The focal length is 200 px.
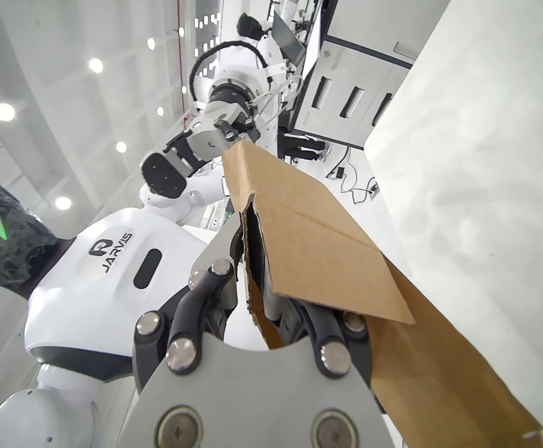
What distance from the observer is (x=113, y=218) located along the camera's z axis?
380 mm

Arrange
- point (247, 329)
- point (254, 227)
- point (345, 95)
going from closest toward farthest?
1. point (254, 227)
2. point (247, 329)
3. point (345, 95)

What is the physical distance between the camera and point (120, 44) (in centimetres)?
383.4

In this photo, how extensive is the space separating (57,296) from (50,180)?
14.211 ft

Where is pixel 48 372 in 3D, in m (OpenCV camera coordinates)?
(-0.306, 0.221, 0.268)

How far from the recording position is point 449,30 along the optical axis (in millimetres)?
361

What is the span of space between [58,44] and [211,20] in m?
3.635

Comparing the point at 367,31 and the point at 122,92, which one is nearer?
the point at 367,31

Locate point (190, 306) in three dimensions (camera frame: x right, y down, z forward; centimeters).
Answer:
(-2.5, 3.1, 7.3)

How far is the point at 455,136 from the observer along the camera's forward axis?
0.331 meters

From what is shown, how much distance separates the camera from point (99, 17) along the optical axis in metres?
3.309

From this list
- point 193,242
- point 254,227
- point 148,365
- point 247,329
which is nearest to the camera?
point 148,365

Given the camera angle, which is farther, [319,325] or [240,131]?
[240,131]

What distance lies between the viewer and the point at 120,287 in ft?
0.961

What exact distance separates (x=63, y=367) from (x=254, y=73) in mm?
490

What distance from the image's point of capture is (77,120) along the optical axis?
11.289 feet

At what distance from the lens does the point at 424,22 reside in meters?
0.554

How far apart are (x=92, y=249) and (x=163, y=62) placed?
21.735 feet

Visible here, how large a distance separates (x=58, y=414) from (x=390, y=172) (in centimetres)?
74.1

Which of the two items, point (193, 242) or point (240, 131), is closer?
point (240, 131)

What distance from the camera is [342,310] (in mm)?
74

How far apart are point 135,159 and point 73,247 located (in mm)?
5473

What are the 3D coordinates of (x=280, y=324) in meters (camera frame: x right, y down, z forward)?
(0.008, 0.045, 0.087)
